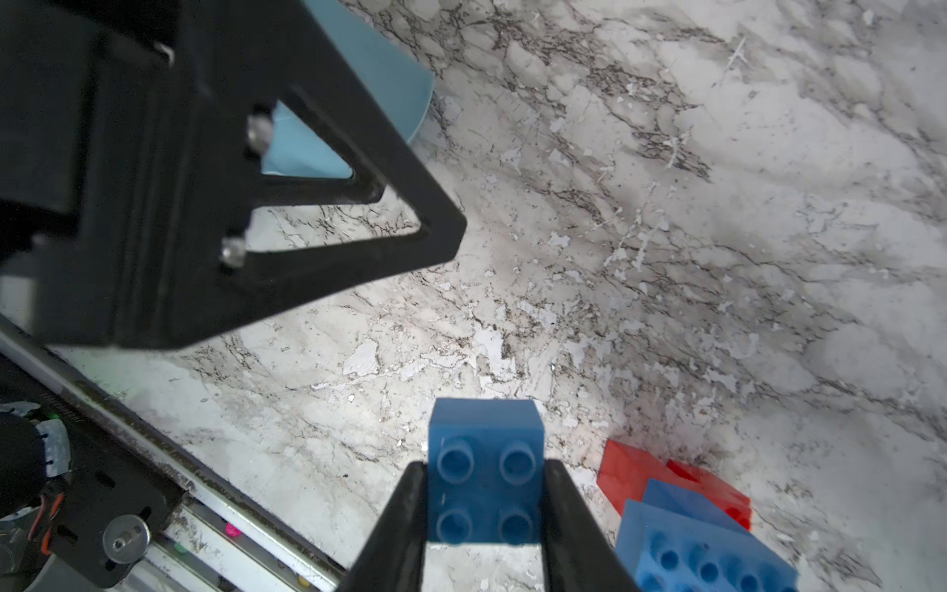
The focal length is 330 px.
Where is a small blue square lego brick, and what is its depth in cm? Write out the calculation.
Pixel: (485, 434)
Edges: (428, 471), (542, 473)
Size in the image = √((542 - 428)² + (473 - 471)²) = 114 px
Actual size ≈ 2.9 cm
Depth = focal length × actual size / size in the image = 330 × 2.9 / 114 = 8.4 cm
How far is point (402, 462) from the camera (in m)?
0.24
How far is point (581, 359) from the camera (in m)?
0.25
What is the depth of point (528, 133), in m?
0.26
